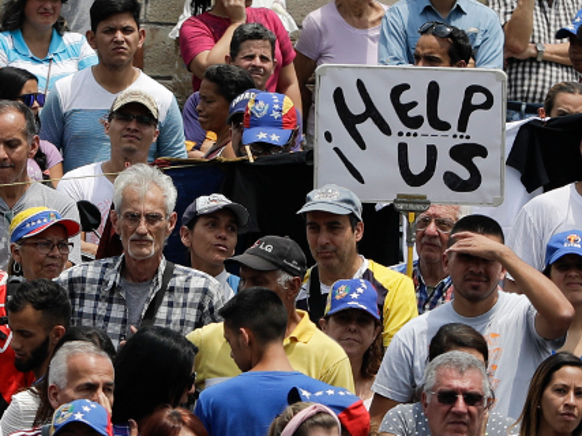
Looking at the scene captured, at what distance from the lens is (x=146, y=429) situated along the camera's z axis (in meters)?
13.0

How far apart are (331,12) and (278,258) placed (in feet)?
26.8

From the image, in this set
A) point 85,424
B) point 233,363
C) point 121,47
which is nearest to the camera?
point 85,424

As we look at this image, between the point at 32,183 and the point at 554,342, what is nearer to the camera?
the point at 554,342

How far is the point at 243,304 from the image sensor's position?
1424cm

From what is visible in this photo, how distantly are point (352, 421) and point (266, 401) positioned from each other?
0.40 m

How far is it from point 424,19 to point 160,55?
3941 mm

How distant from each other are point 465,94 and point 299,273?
2.03 metres

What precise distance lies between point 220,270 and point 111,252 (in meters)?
0.76

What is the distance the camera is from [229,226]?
17607mm

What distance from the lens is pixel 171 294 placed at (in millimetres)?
16246

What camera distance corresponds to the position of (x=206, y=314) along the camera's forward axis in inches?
635

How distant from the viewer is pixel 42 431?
12.7 metres

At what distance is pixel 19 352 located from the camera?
49.7ft

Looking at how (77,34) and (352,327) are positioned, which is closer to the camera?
(352,327)

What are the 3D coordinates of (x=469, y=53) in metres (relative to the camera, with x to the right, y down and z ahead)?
(1.18, -1.09, 20.95)

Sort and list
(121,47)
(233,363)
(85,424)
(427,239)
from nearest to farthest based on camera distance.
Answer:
(85,424) → (233,363) → (427,239) → (121,47)

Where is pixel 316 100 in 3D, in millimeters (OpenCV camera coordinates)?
(142, -649, 17408)

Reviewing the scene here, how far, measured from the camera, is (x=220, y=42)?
76.5 ft

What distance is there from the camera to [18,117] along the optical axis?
18.8 metres

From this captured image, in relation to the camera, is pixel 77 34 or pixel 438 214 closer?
pixel 438 214

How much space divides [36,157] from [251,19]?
3959mm

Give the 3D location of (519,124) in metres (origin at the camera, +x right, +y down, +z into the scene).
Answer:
(1.45, -0.59, 20.06)
